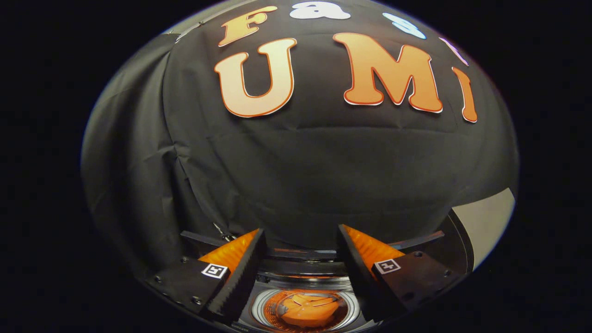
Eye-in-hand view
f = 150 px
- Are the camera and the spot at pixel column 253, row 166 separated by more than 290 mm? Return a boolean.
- True
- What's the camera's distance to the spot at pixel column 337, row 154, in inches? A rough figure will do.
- About 18 in from the camera.
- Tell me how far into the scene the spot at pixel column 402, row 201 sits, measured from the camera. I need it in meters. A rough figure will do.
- About 0.47 m.
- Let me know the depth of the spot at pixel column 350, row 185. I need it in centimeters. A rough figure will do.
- Its depth is about 49 cm.
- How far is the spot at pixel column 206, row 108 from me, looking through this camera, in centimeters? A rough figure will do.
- Roughly 46 cm.
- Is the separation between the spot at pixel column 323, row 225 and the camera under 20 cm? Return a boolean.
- False
